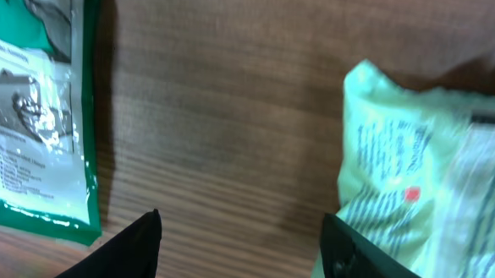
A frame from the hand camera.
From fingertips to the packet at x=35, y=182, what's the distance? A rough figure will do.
about 5 in
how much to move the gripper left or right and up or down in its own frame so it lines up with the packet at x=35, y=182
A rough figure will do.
5 in to the left, then 1 in down
